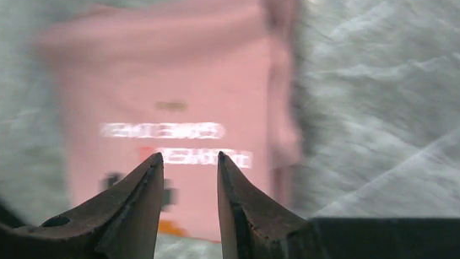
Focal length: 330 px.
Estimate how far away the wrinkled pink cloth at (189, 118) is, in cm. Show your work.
Actual span ≈ 21.5 cm
Edges: (163, 3), (218, 239)
Span in pixels = √((218 - 163)² + (239 - 3)²) = 242 px
Distance = focal length × actual span / span in pixels = 330 × 21.5 / 242 = 29.3 cm
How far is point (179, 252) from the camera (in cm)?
34.7
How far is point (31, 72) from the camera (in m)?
0.37
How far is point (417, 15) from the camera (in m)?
0.22
